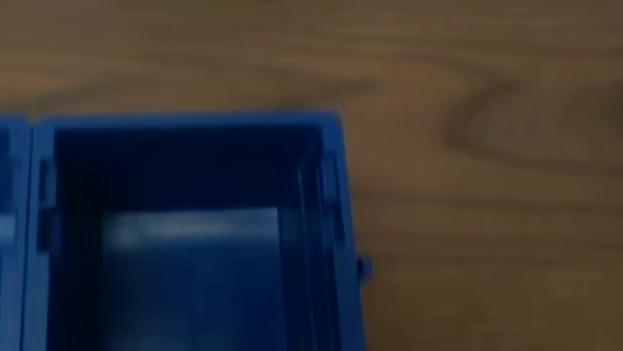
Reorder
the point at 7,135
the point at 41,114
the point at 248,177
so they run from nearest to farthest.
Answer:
the point at 7,135 → the point at 248,177 → the point at 41,114

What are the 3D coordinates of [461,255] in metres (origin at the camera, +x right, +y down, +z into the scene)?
(0.069, 0.038, 0.281)

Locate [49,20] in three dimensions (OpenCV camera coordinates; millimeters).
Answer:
(-133, -80, 281)

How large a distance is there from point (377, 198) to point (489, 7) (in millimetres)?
133

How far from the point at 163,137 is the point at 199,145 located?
0.014m

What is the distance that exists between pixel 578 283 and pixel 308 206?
0.513 feet

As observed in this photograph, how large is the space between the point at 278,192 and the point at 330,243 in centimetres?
6.8

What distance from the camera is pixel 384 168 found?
0.952ft

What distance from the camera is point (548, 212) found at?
0.301m

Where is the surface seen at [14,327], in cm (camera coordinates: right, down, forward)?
(-8.5, 4.4, 15.1)

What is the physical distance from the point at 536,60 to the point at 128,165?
23.2cm

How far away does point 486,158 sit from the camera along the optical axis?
0.999ft

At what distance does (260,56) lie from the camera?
0.979 ft

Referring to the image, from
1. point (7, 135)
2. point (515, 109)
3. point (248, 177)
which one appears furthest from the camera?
point (515, 109)

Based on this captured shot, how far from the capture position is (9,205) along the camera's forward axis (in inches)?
8.94

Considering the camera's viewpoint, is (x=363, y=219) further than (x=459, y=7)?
No

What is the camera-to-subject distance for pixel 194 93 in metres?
0.283

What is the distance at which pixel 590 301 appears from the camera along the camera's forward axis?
28.8 cm

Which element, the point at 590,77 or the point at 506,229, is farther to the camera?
the point at 590,77

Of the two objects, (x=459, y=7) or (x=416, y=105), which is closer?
(x=416, y=105)

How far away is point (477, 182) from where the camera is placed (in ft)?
0.978

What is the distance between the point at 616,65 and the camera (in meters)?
0.343

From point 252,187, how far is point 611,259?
0.596 feet
